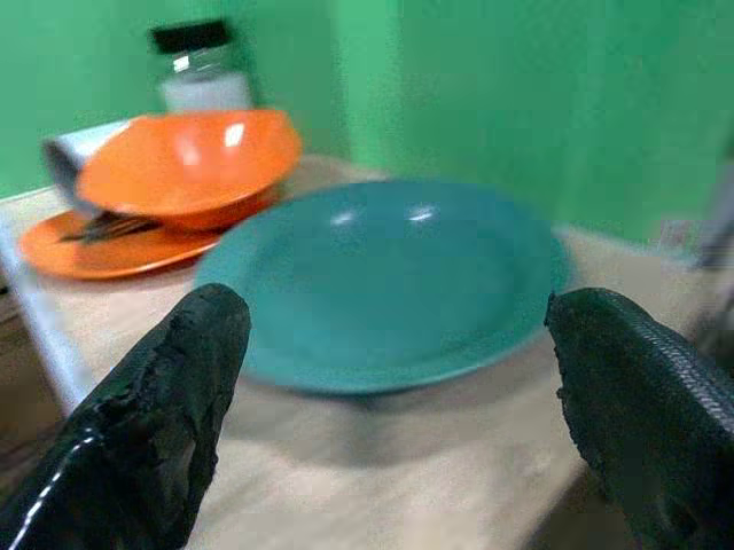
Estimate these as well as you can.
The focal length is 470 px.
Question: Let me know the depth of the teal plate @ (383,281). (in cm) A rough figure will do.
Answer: The teal plate @ (383,281) sits about 29 centimetres away.

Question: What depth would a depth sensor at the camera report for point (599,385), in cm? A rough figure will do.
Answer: Looks like 8 centimetres.

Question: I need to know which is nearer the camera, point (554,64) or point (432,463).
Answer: Point (432,463) is closer to the camera.

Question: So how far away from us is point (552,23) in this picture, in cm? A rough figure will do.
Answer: Roughly 29 centimetres.

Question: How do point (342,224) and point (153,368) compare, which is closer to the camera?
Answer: It looks like point (153,368) is nearer.

